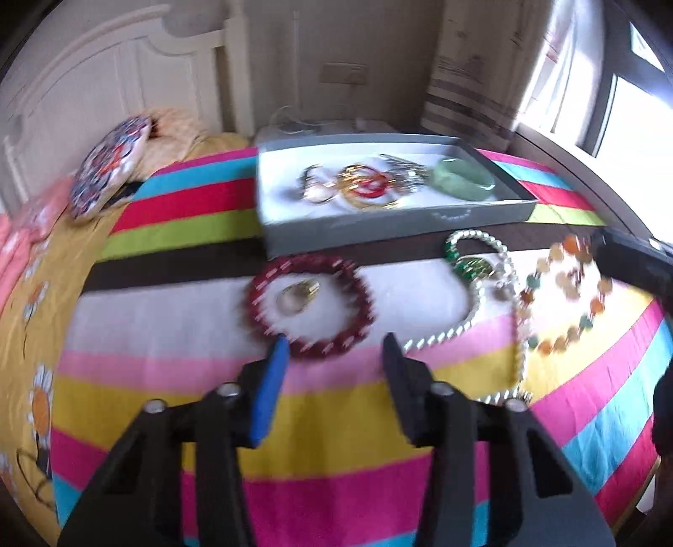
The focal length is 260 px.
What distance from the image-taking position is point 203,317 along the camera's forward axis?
157mm

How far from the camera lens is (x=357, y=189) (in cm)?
25.3

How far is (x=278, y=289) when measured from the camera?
0.574 ft

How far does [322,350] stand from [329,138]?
0.262m

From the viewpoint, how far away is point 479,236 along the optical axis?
213 mm

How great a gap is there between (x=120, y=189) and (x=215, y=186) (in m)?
0.572

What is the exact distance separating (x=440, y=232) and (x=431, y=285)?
6.6 centimetres

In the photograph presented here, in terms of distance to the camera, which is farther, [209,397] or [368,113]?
[368,113]

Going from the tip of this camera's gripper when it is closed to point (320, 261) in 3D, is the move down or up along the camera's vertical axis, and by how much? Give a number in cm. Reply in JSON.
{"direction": "up", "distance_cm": 4.5}

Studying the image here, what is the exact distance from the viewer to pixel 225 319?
0.516 feet

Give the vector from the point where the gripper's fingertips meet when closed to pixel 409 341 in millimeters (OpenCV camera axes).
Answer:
(45, 5, 18)

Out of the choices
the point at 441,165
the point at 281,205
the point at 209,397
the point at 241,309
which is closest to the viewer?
the point at 209,397

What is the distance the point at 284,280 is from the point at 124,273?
0.521 ft

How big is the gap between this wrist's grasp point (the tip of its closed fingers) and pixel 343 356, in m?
0.018

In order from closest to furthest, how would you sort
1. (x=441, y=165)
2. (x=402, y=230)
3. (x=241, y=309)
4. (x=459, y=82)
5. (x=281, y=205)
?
(x=241, y=309), (x=402, y=230), (x=281, y=205), (x=441, y=165), (x=459, y=82)

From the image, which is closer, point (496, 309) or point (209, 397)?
point (209, 397)

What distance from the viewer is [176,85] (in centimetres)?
61.6

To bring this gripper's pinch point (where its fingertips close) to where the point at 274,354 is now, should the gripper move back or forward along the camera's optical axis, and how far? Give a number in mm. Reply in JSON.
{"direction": "back", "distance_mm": 29}

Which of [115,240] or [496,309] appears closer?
[496,309]

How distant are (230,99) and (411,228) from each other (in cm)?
92.0

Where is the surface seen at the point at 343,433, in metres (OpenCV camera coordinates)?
(0.004, 0.080, 0.115)

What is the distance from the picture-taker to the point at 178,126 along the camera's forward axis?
2.144 ft

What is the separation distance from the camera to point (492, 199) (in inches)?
10.33

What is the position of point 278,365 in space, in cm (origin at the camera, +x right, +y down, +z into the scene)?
(-2.3, 3.6, 10.0)

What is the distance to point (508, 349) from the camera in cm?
14.4

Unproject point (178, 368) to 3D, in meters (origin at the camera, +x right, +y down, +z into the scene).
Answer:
(-0.098, 0.057, 0.133)

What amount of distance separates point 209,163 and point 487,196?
368 mm
